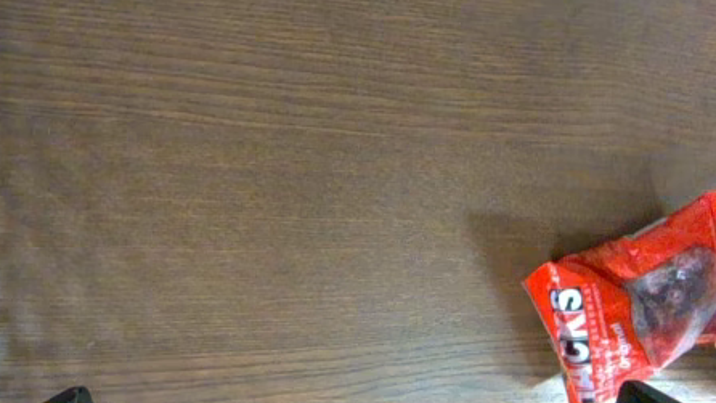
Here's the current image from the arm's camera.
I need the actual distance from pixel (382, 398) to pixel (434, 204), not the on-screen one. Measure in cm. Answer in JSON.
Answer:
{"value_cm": 13.3}
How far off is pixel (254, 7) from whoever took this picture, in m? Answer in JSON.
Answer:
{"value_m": 0.310}
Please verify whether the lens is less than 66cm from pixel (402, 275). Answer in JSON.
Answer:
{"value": true}
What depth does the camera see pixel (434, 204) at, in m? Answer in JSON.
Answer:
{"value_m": 0.337}
